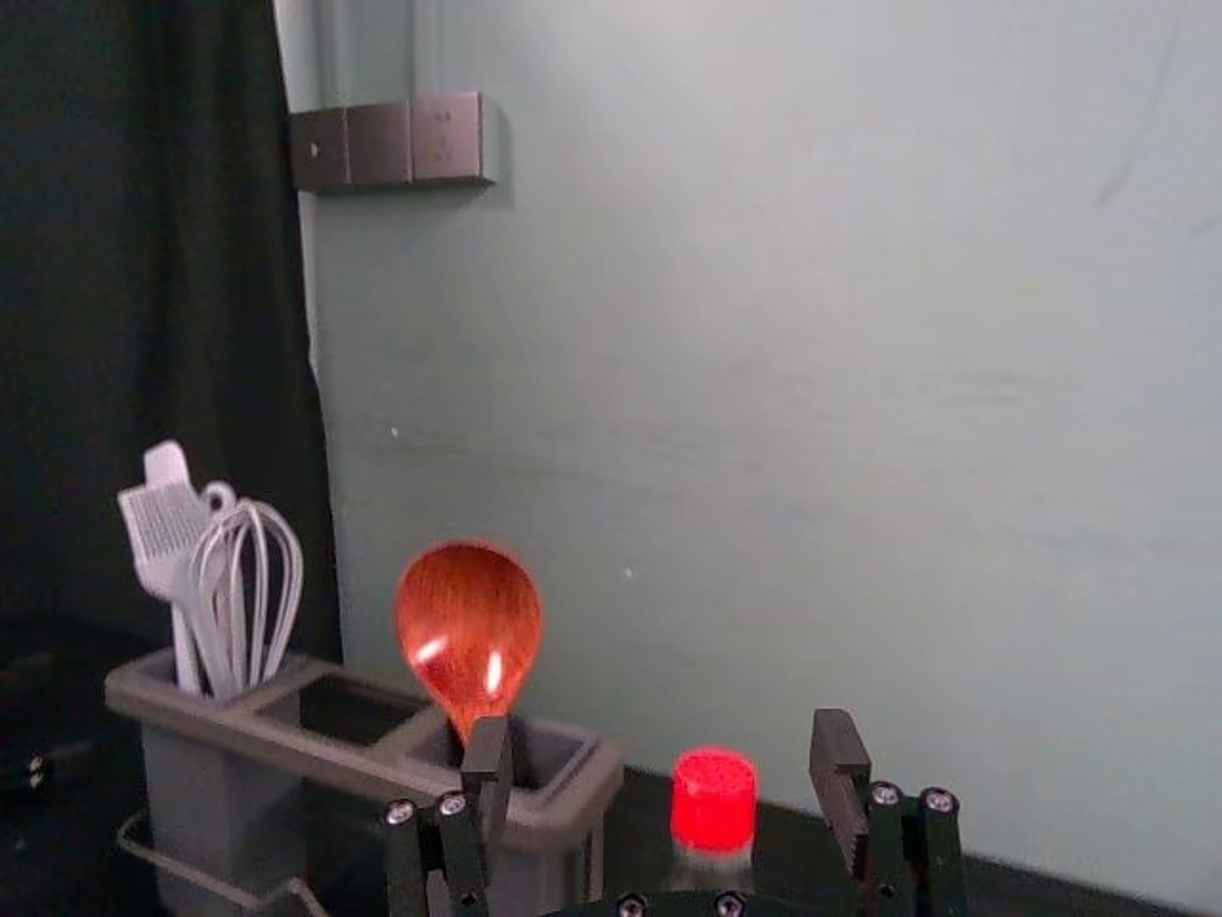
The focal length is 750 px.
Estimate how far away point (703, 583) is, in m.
0.838
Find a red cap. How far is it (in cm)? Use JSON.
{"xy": [715, 778], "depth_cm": 25.9}
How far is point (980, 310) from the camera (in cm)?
68.8
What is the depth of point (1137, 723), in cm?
69.8
